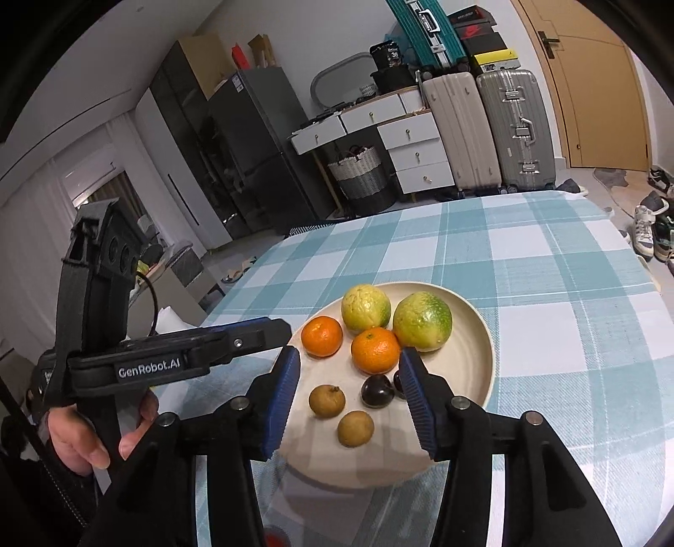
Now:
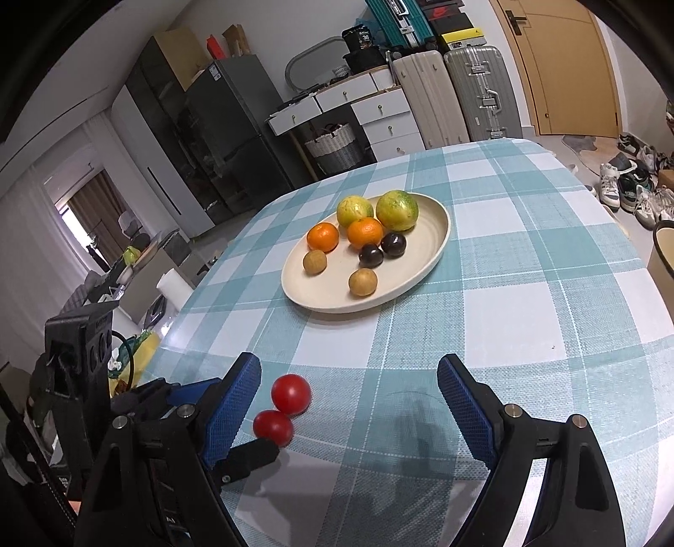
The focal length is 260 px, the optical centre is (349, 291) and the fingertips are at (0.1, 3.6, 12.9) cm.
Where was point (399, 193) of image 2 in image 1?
[428, 301]
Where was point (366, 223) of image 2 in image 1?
[378, 341]
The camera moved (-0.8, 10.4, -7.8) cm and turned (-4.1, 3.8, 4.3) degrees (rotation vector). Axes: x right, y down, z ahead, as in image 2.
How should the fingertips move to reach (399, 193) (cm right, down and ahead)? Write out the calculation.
In image 1: (428, 301)
Lens distortion: too large to triangulate
Depth by eye ≈ 28.0 cm
Right of the camera ≈ 5.8 cm
Down from the camera ≈ -11.3 cm
Offset = (right, down, depth) - fingertips = (5.8, -11.3, 28.0) - (0.1, 3.6, 12.9) = (5.7, -14.9, 15.1) cm
Between the fingers? no
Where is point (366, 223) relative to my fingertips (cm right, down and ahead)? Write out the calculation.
In image 1: (378, 341)
Lens distortion: small
Without the rotation = (378, 341) rotated by (4.1, -3.8, -4.3) degrees = (363, 320)
Disparity in y = 320 - 223 = 97 px
Pixels from centre = 320 - 291 = 29 px
Depth = (focal length * move down - pixels from centre * move ahead) / disparity = (260 * 10.4 - 29 * (-7.8)) / 97 = (2704 - (-226.2)) / 97 = 2930.2 / 97 = 30.2 cm
Right of the camera ≈ 2.1 cm
Down from the camera ≈ -8.1 cm
Offset = (right, down, depth) - fingertips = (2.1, -8.1, 30.2) - (0.1, 3.6, 12.9) = (2.0, -11.7, 17.3) cm
Between the fingers? no
